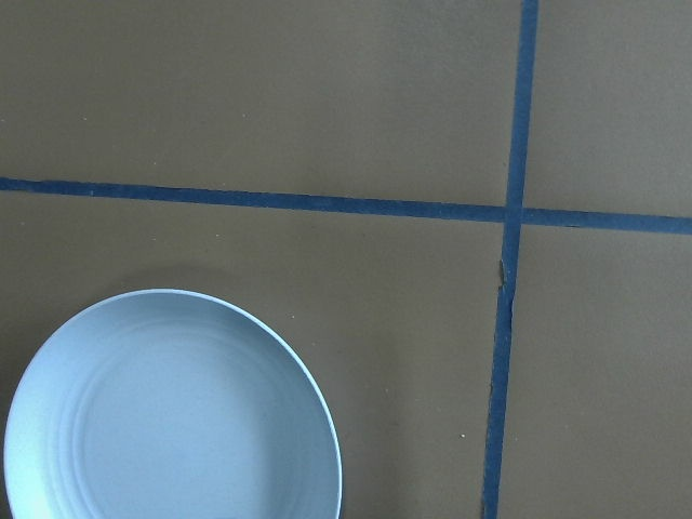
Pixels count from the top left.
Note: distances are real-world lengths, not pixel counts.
What distance is there between pixel [311, 504] and pixel [148, 254]? Answer: 19.9 cm
How far off is pixel [17, 197] from pixel [95, 216]? Answer: 6.3 cm
i need the depth for pixel [325, 407] Answer: 30.5 cm
Say how far pixel [238, 489] is from pixel [616, 363]. Answer: 25.6 cm
